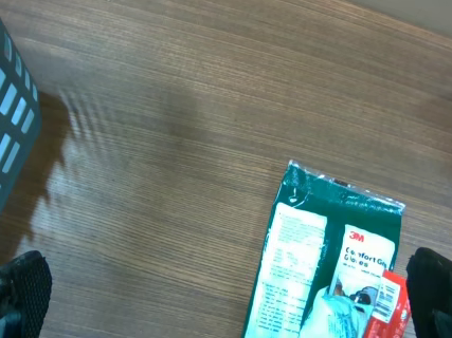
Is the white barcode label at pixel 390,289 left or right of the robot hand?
right
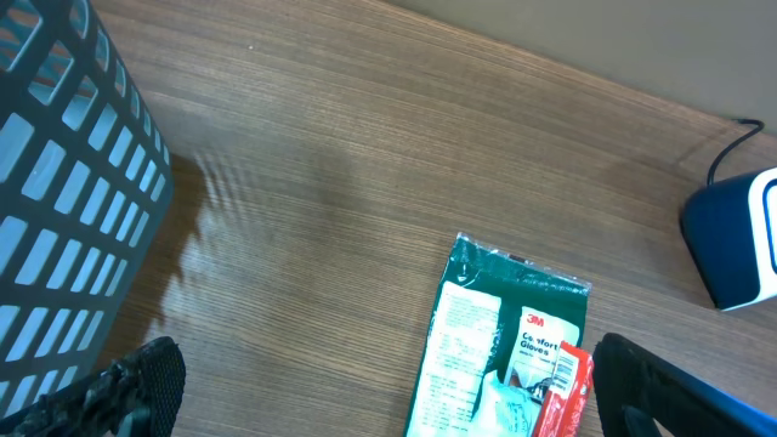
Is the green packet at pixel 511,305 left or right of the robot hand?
right
